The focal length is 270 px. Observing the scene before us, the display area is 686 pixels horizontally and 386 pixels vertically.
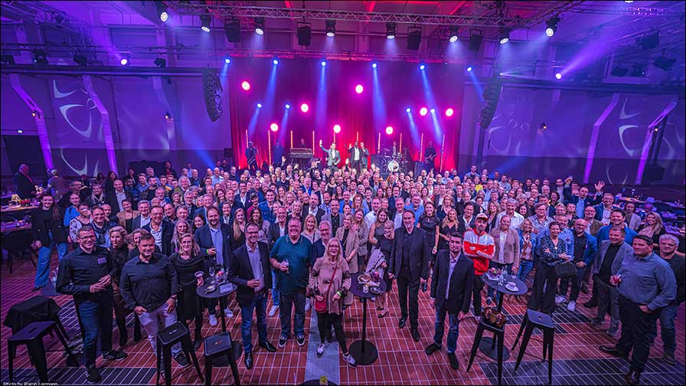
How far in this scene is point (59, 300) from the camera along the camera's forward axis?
5520mm

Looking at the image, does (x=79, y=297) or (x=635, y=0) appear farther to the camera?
(x=635, y=0)

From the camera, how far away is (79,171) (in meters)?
15.0

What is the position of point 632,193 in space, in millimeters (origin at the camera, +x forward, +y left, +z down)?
(12141, -12844, 17)

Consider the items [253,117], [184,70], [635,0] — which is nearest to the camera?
[635,0]

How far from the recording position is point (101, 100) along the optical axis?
1459 cm

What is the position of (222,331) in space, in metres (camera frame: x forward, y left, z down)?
(4.58, 2.02, 2.31)

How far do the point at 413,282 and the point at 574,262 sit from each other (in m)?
3.43

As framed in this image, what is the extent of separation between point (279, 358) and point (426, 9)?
14.4 meters

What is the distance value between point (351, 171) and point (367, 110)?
17.1ft

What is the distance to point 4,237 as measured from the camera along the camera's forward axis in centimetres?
655

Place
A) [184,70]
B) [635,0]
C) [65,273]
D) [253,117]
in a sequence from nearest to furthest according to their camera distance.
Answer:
[65,273] → [635,0] → [184,70] → [253,117]

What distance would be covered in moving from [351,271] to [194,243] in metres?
2.74

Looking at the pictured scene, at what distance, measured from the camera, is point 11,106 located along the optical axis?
43.8 ft

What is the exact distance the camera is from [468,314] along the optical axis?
522cm

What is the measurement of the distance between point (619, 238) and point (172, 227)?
7782mm

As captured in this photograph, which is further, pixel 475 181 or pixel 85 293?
pixel 475 181

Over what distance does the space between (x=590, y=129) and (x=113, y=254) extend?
72.5ft

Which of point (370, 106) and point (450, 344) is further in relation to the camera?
point (370, 106)

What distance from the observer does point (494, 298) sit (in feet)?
18.7

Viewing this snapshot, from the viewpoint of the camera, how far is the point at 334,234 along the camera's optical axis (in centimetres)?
638

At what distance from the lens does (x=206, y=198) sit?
6.13 meters

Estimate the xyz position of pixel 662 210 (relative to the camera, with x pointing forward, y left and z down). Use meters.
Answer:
(9.94, -11.60, 0.65)
